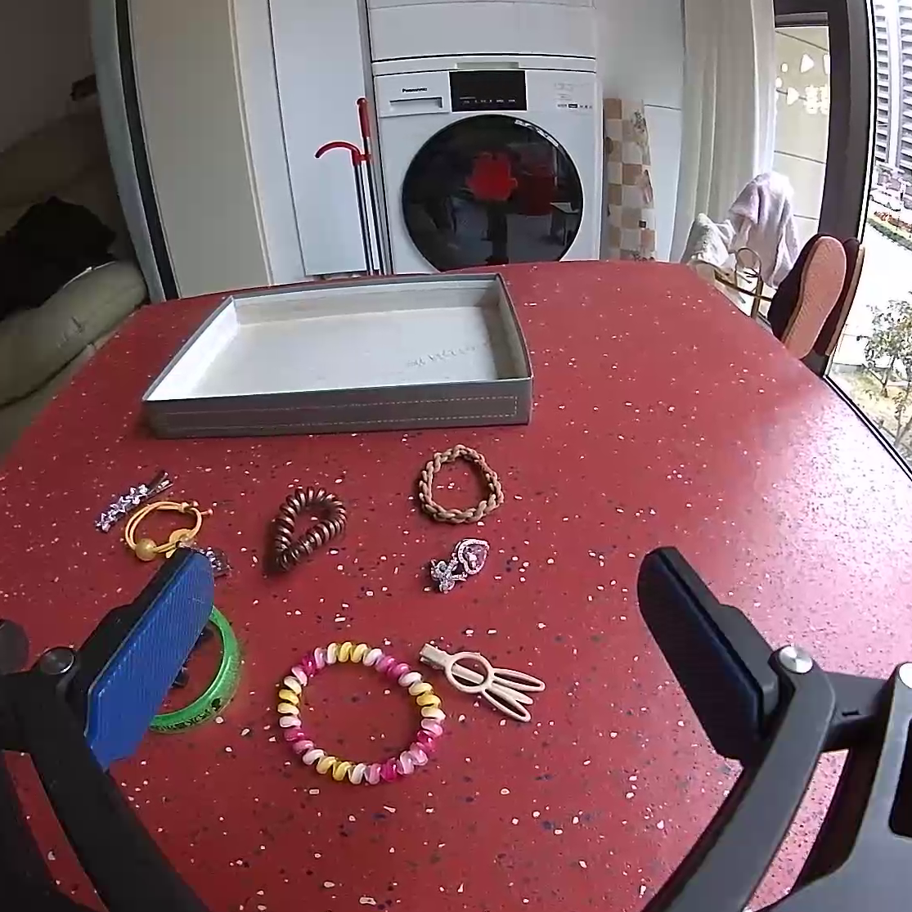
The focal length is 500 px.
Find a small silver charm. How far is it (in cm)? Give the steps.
Pixel: (460, 563)
Opposite edges: (429, 584), (487, 544)
Size in pixels = √((487 - 429)² + (584 - 544)²) = 70 px
Actual size ≈ 3.5 cm
Depth = focal length × actual size / size in pixels = 500 × 3.5 / 70 = 25.0 cm
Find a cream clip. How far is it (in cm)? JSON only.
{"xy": [485, 680], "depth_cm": 19.2}
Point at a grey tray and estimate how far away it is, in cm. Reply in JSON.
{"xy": [339, 412], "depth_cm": 34.2}
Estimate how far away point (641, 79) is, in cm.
117.2
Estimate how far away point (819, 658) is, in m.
0.166
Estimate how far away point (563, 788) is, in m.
0.150
